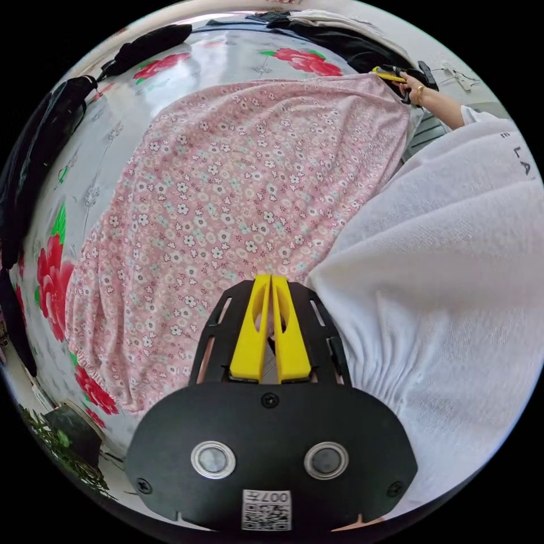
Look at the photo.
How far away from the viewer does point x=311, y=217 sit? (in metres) 0.169 m.
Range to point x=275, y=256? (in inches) 6.5 in.
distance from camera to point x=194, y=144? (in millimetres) 126 mm.
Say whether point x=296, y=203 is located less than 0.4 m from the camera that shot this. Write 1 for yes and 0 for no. 1
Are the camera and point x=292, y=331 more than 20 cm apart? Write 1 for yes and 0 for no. 0
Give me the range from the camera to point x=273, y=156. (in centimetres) 15.0 cm.
